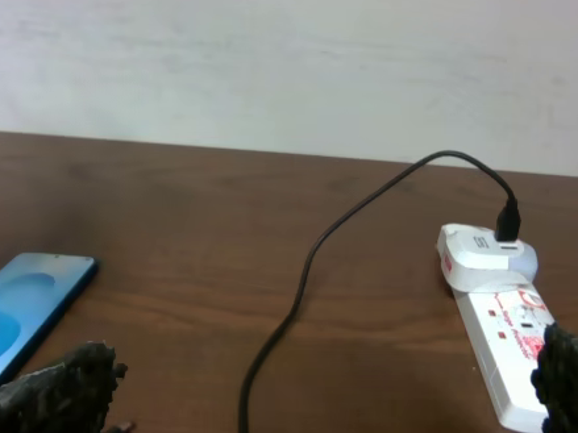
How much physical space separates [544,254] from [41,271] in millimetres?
460

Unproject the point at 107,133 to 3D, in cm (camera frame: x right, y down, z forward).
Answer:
(-26.2, -12.0, 63.5)

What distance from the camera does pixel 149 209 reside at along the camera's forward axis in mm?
465

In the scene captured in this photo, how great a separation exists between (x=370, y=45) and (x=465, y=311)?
0.356 m

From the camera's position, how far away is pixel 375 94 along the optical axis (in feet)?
1.841

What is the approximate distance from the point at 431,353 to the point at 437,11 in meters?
0.408

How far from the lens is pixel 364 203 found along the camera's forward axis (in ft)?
1.536

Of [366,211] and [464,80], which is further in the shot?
[464,80]

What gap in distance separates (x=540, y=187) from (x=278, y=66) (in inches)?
14.88

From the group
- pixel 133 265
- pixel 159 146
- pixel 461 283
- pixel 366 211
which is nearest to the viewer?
pixel 461 283

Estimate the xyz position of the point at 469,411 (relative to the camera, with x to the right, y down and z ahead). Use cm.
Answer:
(11.5, 12.4, 26.2)

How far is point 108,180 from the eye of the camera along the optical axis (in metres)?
0.520

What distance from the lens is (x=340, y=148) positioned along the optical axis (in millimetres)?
603

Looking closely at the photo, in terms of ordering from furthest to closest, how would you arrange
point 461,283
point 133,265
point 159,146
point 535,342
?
point 159,146 > point 133,265 > point 461,283 > point 535,342

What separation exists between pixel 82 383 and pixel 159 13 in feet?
1.823

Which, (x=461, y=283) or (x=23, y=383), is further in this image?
(x=461, y=283)

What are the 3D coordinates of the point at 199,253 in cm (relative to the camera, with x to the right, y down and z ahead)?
(-8.2, 3.4, 40.1)

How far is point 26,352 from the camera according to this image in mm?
291

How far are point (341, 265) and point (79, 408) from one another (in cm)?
32.0

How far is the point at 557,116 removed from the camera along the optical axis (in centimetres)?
54.6

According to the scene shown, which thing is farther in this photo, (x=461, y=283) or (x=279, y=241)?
(x=279, y=241)

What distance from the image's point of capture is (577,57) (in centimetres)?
51.0

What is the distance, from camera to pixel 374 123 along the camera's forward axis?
1.903 feet
